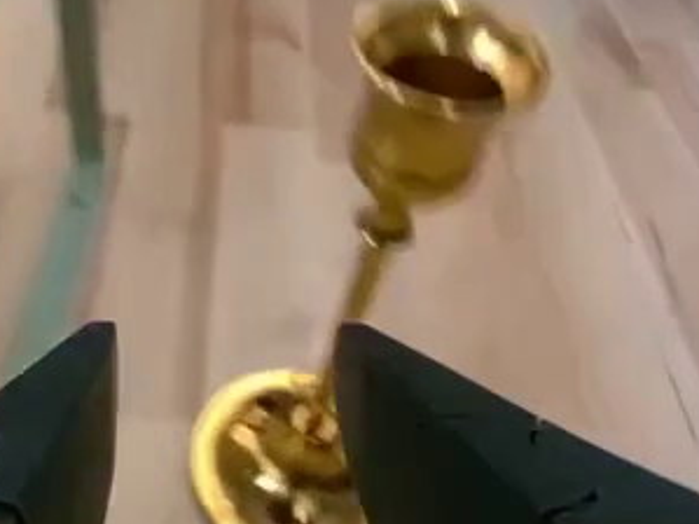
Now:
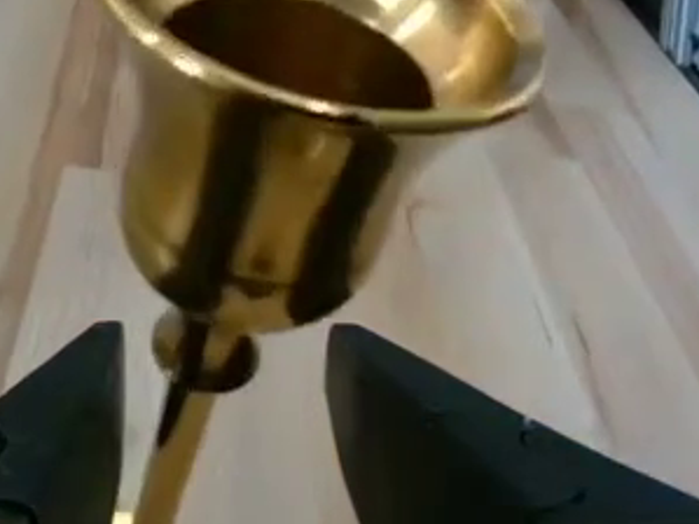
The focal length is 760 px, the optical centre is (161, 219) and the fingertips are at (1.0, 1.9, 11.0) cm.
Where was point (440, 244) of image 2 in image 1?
[532, 162]
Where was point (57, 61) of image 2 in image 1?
[199, 39]
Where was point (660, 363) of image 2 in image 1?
out of view
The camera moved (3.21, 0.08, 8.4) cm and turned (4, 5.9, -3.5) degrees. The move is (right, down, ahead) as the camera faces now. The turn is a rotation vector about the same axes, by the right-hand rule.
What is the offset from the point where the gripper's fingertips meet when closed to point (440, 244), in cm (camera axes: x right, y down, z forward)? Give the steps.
Match in image 1: (532, 162)
Lens distortion: small
Corrected for the turn = (532, 162) rotated by (-4, -5.9, 3.5) degrees = (440, 236)
Disparity in y = 236 - 244 = -8 px, too small to triangulate
Depth ≈ 30.0 cm
Right of the camera = (x - centre x) · depth / focal length = (440 - 161) · 30.0 / 760 = 11.0 cm
Down from the camera = (y - centre y) · depth / focal length = (244 - 219) · 30.0 / 760 = 1.0 cm
From the fingertips = (right, down, depth) - fingertips = (11.0, 1.0, 30.0) - (1.0, 1.9, 11.0) = (10.0, -0.9, 19.0) cm
Is that point where the fingertips would close? no
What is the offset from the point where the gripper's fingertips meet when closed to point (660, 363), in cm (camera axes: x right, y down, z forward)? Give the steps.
Match in image 1: out of view, so can't triangulate
Depth ≈ 27.1 cm
Right of the camera ≈ 18.0 cm
Down from the camera ≈ 5.2 cm
From the fingertips = (right, down, depth) - fingertips = (18.0, 5.2, 27.1) - (1.0, 1.9, 11.0) = (17.0, 3.3, 16.1) cm
Is that point where the fingertips would close? no
